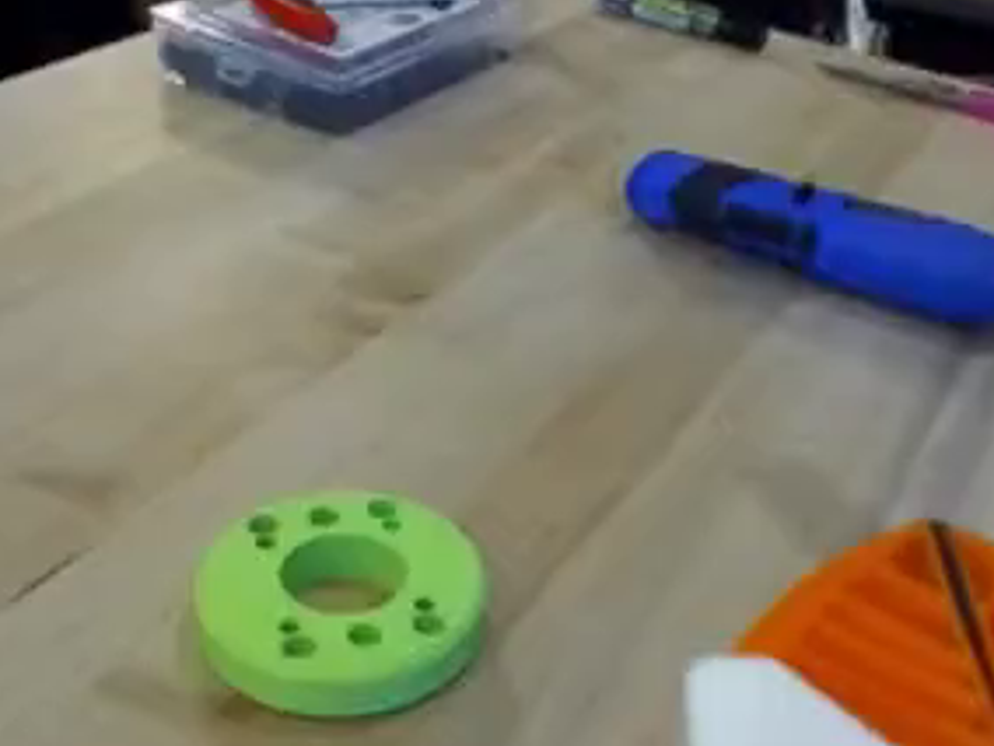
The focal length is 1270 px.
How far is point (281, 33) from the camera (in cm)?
70.9
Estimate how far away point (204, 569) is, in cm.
38.9
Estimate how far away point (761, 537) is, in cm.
46.7
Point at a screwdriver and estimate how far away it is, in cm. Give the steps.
Location: (834, 236)
Edge pixels: (821, 283), (843, 195)
Size in pixels = sqrt((843 - 821)^2 + (283 - 195)^2) = 91 px
Physical size: about 4.3 cm
Depth = focal length * physical size / size in pixels = 1270 * 4.3 / 91 = 60.0 cm
